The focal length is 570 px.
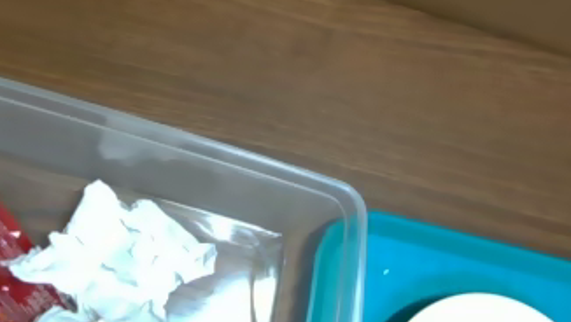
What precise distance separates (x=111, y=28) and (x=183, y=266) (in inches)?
7.79

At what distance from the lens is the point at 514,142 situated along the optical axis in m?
0.530

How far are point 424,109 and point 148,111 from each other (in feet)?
0.776

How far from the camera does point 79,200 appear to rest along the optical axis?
0.378 m

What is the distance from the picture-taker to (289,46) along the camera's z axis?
48.6cm

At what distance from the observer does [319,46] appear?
49.6cm

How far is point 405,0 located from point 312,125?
0.160 meters

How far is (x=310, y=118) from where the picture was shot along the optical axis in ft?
1.542

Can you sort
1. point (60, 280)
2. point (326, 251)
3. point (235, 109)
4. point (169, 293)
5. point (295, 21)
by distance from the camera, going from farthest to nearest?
point (295, 21)
point (235, 109)
point (326, 251)
point (169, 293)
point (60, 280)

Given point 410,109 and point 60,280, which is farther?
point 410,109

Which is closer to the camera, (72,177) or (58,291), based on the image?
(58,291)

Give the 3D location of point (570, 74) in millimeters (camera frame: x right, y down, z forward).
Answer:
(260, -81, 579)

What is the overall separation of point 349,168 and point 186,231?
0.150 metres

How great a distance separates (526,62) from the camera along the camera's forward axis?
0.566m

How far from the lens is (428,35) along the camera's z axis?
21.20 inches

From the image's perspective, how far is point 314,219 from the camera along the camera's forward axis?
0.387 meters

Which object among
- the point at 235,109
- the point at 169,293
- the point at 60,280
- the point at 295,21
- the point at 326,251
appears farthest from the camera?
the point at 295,21

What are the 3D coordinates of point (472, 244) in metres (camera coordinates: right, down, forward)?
(0.141, 0.064, 0.472)

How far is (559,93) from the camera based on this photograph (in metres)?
0.567

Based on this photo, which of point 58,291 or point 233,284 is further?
point 233,284

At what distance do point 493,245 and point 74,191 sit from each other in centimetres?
32.2

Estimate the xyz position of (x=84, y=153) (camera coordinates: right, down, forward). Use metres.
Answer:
(-0.129, -0.005, 0.351)
